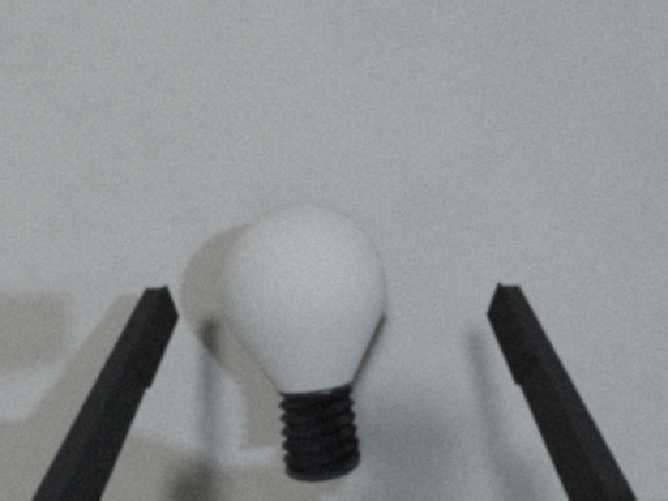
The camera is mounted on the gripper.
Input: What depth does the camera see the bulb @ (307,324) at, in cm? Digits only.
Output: 11
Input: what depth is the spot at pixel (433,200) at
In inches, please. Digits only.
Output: 7
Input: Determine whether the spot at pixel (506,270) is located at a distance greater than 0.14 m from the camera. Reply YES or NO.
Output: YES
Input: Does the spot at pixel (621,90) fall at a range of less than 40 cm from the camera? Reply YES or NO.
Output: YES
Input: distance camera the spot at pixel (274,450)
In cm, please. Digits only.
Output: 15
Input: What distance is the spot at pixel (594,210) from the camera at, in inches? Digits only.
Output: 8
